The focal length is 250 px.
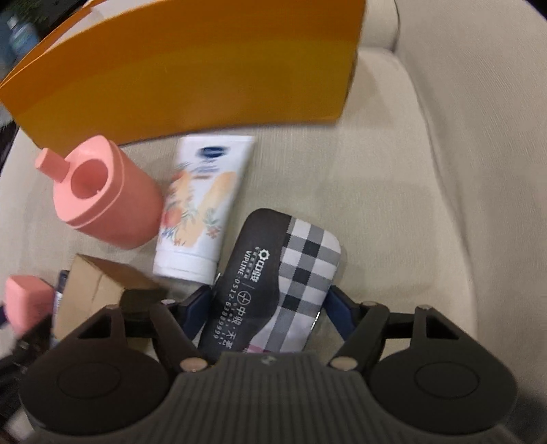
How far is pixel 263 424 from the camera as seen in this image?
39mm

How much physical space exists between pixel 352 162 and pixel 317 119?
0.153 ft

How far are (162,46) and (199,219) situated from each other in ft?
0.39

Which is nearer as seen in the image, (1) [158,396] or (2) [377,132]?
(1) [158,396]

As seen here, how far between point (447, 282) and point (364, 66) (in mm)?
264

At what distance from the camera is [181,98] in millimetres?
167

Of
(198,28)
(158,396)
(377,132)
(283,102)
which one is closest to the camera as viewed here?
(158,396)

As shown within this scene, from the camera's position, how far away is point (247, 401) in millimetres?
45

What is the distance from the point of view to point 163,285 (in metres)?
0.17

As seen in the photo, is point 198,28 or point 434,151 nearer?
point 198,28

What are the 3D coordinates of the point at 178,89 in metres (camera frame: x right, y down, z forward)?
(-0.067, -0.103, 0.159)

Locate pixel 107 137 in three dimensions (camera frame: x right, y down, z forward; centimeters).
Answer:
(-14.7, -8.5, 18.9)

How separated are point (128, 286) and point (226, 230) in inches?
2.92

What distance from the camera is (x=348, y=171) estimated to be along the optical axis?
0.20m

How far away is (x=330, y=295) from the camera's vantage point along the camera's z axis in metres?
0.13

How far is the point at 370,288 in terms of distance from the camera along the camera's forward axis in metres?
0.17

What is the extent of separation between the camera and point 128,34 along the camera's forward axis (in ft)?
0.34
